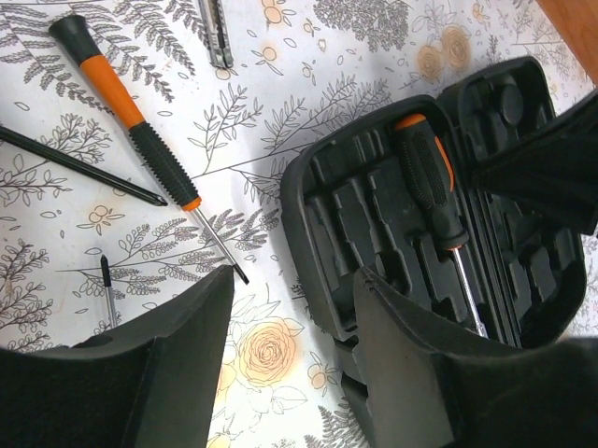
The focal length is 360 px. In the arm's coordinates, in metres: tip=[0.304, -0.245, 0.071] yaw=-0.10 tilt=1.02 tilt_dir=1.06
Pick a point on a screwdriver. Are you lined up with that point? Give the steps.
Screwdriver: at (69, 30)
Going straight down, the gripper lands at: (234, 265)
Offset right in the image ~ -0.079 m
Offset up in the image ~ 0.102 m
Image right, in the arm's axes = (cos(yaw), sin(yaw)) = (cos(-0.10), sin(-0.10)) = (0.995, -0.100)
Image up, in the arm's axes = (-sin(yaw), cos(yaw)) = (0.100, 0.995)
Move = offset right * image right + offset up * image up = -0.079 * (0.995, -0.100) + 0.102 * (0.100, 0.995) = (-0.068, 0.109) m
New position = tip + move = (0.304, -0.245) + (-0.068, 0.109) = (0.236, -0.136) m
Distance to move = sqrt((-0.068)**2 + 0.109**2) = 0.128 m
Lined up (within 0.02 m)? 0.128 >= 0.02, so no
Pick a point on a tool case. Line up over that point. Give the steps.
Tool case: at (351, 217)
Going straight down, the gripper lands at: (234, 265)
Offset right in the image ~ 0.062 m
Offset up in the image ~ 0.027 m
Image right, in the arm's axes = (cos(yaw), sin(yaw)) = (cos(-0.10), sin(-0.10)) = (0.995, -0.100)
Image up, in the arm's axes = (-sin(yaw), cos(yaw)) = (0.100, 0.995)
Move = offset right * image right + offset up * image up = 0.062 * (0.995, -0.100) + 0.027 * (0.100, 0.995) = (0.064, 0.021) m
New position = tip + move = (0.304, -0.245) + (0.064, 0.021) = (0.368, -0.224) m
Distance to move = sqrt(0.064**2 + 0.021**2) = 0.067 m
Lined up already (within 0.02 m)? 0.067 >= 0.02, so no
